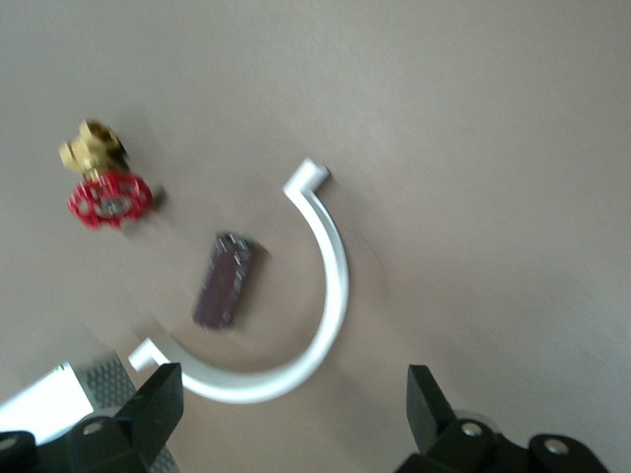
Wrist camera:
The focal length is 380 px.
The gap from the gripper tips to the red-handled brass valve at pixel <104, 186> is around 18.0 cm.
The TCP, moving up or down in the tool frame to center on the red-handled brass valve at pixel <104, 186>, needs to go 9.0 cm up.
